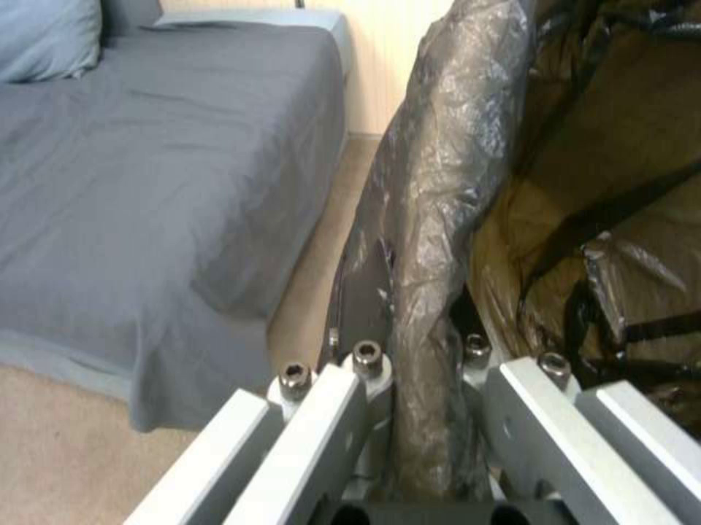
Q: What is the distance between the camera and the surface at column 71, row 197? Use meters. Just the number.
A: 0.502
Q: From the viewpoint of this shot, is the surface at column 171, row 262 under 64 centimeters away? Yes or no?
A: yes
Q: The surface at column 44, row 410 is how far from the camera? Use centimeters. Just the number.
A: 66.0
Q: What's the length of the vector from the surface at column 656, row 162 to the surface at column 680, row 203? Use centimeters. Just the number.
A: 2.5
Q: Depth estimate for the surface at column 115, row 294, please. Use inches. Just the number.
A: 15.6
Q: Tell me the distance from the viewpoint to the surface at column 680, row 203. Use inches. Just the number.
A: 8.0
